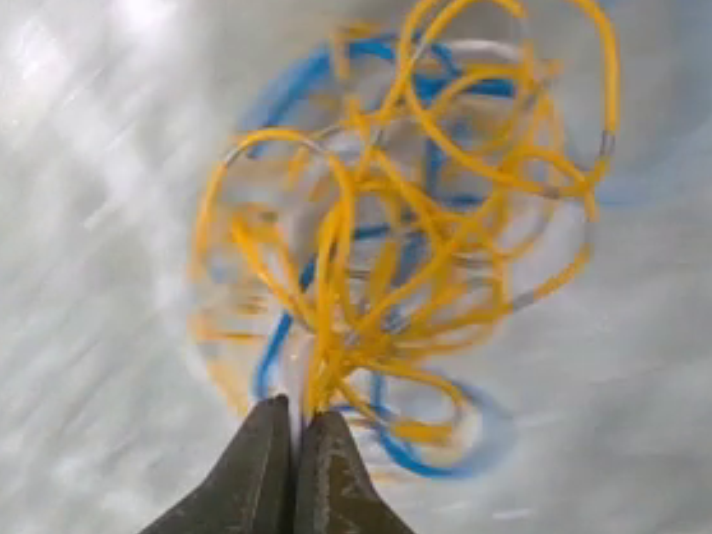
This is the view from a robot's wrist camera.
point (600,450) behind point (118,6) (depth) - 3.8 centimetres
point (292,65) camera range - 21.1 centimetres
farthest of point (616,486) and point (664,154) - point (616,486)
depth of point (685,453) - 24.5 centimetres
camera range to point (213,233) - 22.7 centimetres
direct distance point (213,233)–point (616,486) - 11.8 centimetres
